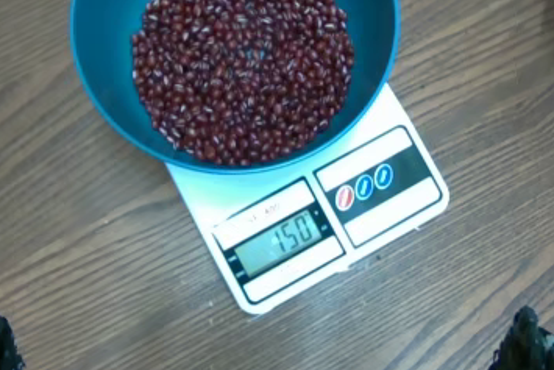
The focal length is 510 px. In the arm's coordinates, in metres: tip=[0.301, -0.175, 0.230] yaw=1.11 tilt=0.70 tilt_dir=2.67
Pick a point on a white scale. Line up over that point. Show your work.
White scale: pixel (297, 219)
Where the gripper would land: (259, 308)
Offset right in the picture ≈ 0.023 m
Offset up in the picture ≈ 0.054 m
Picture right, in the arm's axes = (cos(yaw), sin(yaw)) = (cos(1.11), sin(1.11)) = (0.445, 0.896)
Picture up, in the arm's axes = (-sin(yaw), cos(yaw)) = (-0.896, 0.445)
Move = offset right × picture right + offset up × picture up = 0.023 × (0.445, 0.896) + 0.054 × (-0.896, 0.445) = (-0.038, 0.045) m
Goal = tip + move = (0.301, -0.175) + (-0.038, 0.045) = (0.263, -0.130) m
Distance to move = √((-0.038)² + 0.045²) = 0.059 m
Lined up before the move (within 0.02 m)? 0.059 ≥ 0.02, so no
